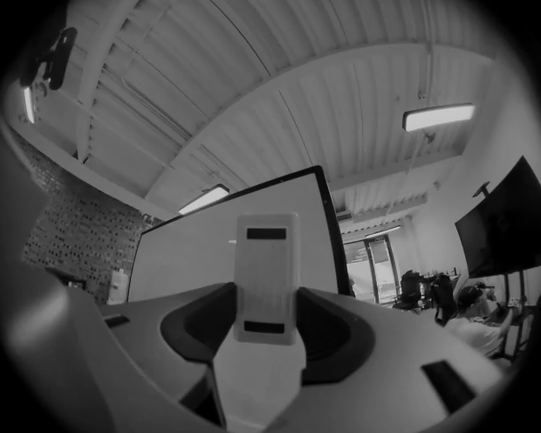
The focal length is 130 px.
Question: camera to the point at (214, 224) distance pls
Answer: 0.39 m

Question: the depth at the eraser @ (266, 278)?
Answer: 0.10 m

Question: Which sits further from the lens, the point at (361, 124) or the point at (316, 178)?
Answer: The point at (361, 124)

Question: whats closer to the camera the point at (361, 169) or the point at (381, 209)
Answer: The point at (361, 169)

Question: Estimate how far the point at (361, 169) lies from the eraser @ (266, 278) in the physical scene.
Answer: 2.49 m

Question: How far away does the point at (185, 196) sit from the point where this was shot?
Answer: 2.38 m

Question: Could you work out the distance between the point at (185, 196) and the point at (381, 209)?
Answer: 4.87 m

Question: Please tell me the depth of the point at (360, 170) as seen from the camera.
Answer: 1.90 m

